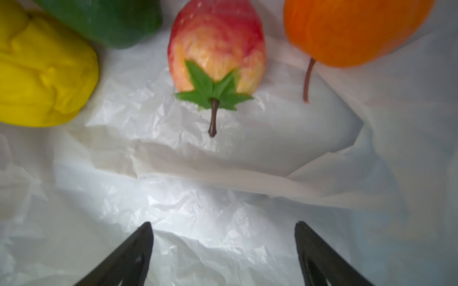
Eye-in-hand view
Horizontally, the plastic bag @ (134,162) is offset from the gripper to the left.
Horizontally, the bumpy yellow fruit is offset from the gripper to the left.
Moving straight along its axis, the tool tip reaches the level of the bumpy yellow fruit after 5.5 centimeters.
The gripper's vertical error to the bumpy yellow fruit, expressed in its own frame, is 8.6 centimeters up.
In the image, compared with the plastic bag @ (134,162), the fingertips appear lower.
